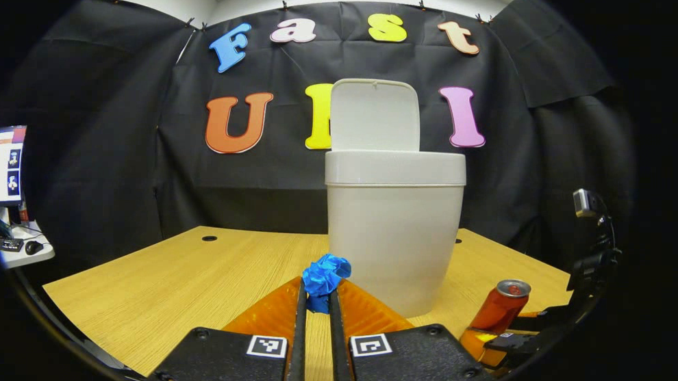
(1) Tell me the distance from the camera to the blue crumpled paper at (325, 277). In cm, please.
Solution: 13.2 cm
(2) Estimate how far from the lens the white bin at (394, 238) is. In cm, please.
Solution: 25.4 cm
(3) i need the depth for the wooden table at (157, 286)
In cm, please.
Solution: 28.6 cm
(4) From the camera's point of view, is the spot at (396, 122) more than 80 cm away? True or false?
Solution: false
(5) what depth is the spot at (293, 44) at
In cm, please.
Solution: 74.7 cm
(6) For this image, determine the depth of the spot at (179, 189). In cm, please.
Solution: 74.7 cm
